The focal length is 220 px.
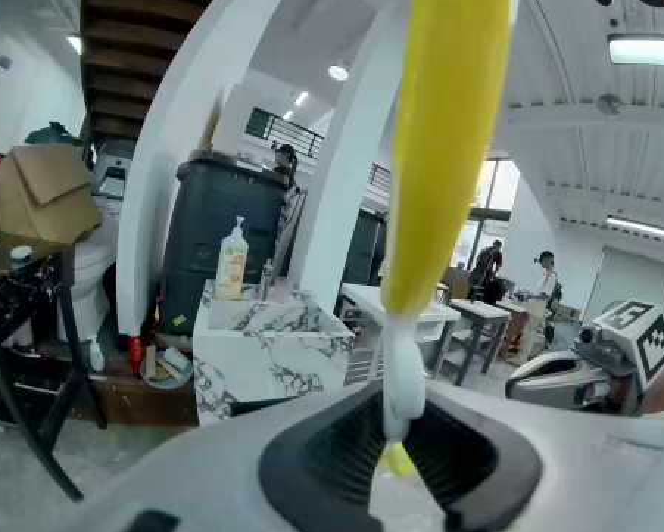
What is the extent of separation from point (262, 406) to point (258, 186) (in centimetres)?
100.8

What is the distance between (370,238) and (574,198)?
351.0 centimetres

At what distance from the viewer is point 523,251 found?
3653 millimetres

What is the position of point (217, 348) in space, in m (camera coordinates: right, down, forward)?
(-0.289, 0.197, 0.523)

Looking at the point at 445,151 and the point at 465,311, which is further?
the point at 465,311

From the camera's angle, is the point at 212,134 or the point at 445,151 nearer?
the point at 445,151

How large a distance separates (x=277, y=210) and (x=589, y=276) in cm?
534.0

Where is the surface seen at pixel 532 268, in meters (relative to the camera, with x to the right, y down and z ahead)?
(4.095, 0.025, 3.437)

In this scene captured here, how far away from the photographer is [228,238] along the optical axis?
0.82 metres

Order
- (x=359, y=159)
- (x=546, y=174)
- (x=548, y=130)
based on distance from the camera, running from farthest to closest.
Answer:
(x=546, y=174) > (x=548, y=130) > (x=359, y=159)

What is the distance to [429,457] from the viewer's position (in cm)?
7.2

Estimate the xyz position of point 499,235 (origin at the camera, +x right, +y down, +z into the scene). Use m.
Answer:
(3.830, -0.772, 4.193)

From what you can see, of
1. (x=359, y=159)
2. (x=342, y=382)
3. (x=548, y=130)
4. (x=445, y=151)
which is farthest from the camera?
(x=548, y=130)

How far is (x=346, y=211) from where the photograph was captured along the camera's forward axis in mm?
1081

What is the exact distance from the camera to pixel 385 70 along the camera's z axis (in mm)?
949

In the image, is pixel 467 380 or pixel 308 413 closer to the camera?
pixel 308 413

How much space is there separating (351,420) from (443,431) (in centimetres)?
3.6

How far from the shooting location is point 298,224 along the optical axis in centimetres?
156.8

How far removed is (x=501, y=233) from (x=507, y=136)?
3135 millimetres

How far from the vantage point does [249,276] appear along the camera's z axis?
1.25 meters

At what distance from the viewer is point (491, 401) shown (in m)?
0.06

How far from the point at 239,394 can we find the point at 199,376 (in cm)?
12.2

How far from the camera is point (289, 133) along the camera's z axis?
18.194ft
